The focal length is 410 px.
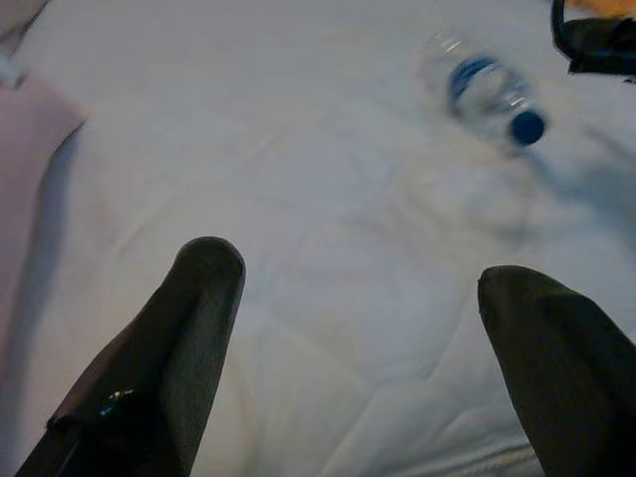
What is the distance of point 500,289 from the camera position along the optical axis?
0.09m

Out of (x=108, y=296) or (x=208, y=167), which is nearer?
(x=108, y=296)

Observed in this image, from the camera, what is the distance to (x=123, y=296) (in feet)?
0.87

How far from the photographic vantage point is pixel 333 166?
0.36 m

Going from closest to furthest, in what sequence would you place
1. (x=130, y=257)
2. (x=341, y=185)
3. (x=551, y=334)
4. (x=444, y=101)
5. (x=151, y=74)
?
(x=551, y=334) < (x=130, y=257) < (x=341, y=185) < (x=444, y=101) < (x=151, y=74)

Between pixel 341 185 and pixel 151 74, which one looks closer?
pixel 341 185

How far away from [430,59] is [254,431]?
0.42 metres

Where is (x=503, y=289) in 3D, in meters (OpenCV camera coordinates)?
(0.041, 0.012, 0.093)

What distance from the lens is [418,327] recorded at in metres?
0.26

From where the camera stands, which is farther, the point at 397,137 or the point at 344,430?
the point at 397,137

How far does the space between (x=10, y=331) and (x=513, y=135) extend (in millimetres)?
398

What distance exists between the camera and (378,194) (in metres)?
0.34

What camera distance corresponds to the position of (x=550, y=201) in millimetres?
338

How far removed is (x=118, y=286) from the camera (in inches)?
10.70

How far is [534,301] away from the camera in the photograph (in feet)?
0.26

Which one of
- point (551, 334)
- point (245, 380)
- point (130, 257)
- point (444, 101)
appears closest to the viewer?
point (551, 334)

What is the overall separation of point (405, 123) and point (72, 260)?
31.9cm

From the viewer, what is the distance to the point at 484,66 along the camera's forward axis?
0.39 m

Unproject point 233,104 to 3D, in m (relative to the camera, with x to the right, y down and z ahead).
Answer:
(-0.098, -0.144, 0.438)

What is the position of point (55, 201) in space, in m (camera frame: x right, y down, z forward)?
(-0.220, -0.030, 0.330)

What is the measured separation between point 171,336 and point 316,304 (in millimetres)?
205

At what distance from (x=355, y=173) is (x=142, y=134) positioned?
0.22 meters

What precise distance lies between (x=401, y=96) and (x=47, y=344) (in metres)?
0.39
